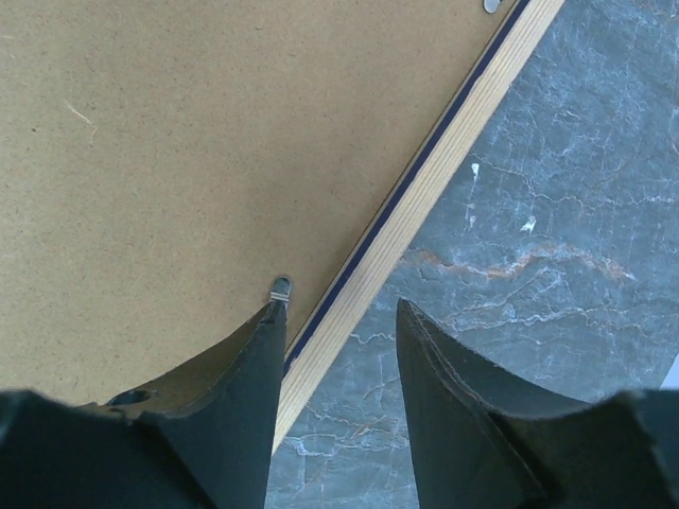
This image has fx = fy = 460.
**From the camera, how far is the spot at pixel column 521, row 312? Report lengths in centimeters. Round it. Leave out the unit.**
25

**The spot at pixel column 181, row 170 or the spot at pixel column 592, row 340, which one's closer?**
spot at pixel column 181, row 170

**How far into the scene is the spot at pixel column 244, row 31, counting from the camera? Report lengths in centimeters. Round it. Leave out the unit.**
16

**Tell me how far into the scene the spot at pixel column 198, row 337 sits, measured from the camera. Report lengths in centimeters. Round it. Leave out the unit.**
17

